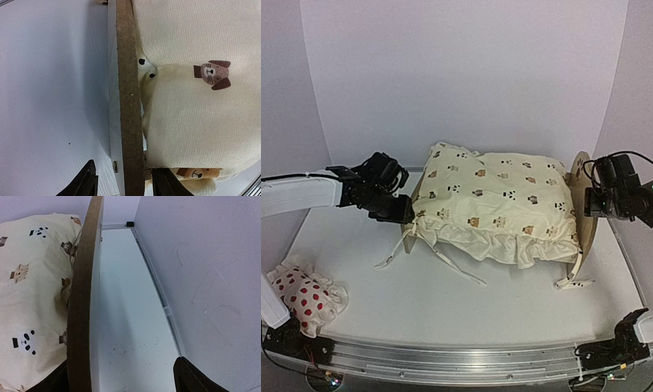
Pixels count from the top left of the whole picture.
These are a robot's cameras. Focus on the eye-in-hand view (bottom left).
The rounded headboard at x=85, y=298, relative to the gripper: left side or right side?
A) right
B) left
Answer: B
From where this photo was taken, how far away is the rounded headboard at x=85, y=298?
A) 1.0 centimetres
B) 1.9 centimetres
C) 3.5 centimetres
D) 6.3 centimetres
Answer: D
